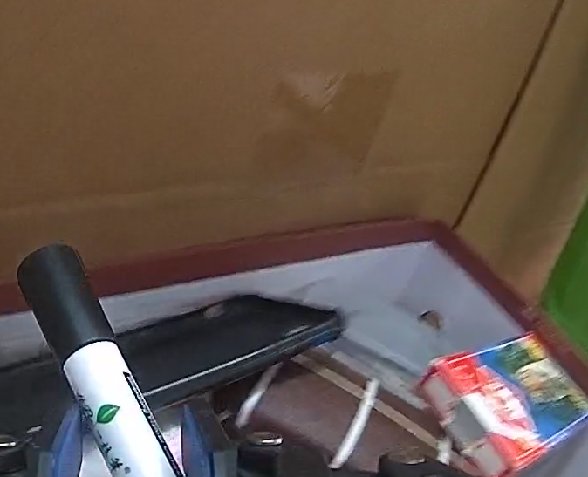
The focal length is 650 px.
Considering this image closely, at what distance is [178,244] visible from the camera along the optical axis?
0.882ft

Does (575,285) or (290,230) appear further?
(575,285)

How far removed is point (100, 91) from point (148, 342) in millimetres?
99

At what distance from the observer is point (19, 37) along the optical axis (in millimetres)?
167

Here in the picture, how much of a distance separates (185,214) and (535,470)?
212mm

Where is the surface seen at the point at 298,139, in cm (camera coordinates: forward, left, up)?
(27.4, -0.3, 4.2)

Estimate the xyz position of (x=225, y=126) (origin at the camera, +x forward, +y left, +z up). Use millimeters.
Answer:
(242, 25, 42)

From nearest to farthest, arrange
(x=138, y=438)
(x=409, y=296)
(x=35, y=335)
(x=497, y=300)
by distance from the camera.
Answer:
(x=138, y=438), (x=35, y=335), (x=497, y=300), (x=409, y=296)

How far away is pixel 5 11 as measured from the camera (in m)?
0.159

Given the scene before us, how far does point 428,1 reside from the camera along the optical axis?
0.268 m

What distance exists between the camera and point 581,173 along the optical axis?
47.8 centimetres

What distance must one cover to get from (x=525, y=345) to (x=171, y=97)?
0.220m

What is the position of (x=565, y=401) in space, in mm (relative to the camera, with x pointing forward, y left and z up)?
(296, -139, -77)

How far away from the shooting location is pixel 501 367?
29.3cm

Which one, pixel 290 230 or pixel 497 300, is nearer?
pixel 290 230

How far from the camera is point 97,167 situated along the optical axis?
21.6 centimetres

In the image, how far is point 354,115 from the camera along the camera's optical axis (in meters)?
0.287

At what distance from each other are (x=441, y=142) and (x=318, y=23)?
136mm

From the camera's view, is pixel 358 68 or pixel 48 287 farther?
pixel 358 68

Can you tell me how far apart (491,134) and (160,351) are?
0.817 feet

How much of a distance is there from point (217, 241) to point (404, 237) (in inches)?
5.02

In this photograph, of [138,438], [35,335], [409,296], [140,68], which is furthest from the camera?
[409,296]

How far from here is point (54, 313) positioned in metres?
0.137
